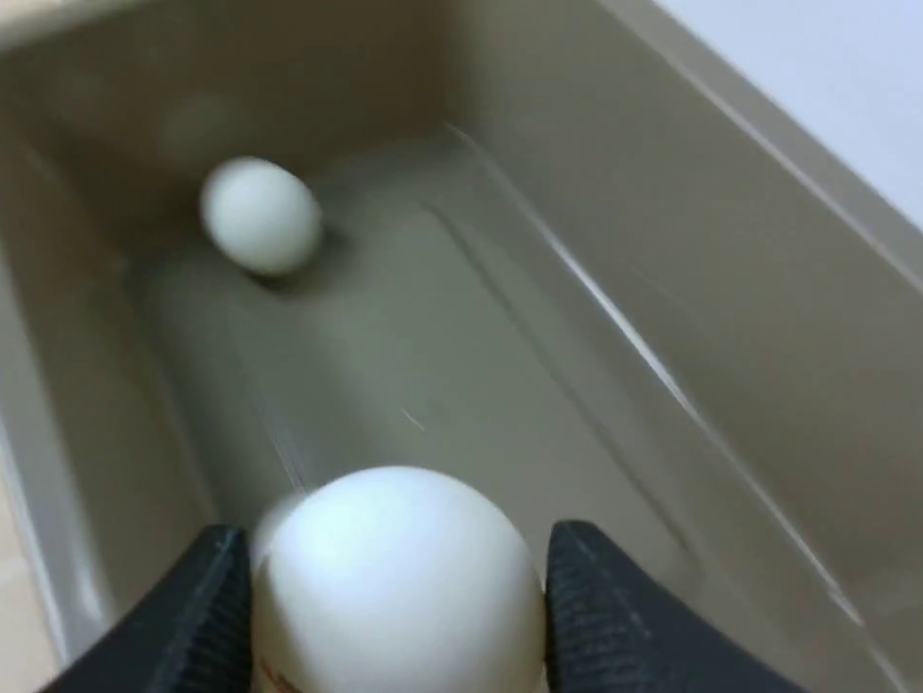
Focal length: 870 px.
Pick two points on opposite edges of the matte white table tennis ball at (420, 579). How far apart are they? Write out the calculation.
Actual size ≈ 3.6 cm
Edges: (255, 579), (538, 579)
Apparent size = 538 - 255 = 283 px
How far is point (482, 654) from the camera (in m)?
0.099
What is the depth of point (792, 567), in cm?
26.6
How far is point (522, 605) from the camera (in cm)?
10.6
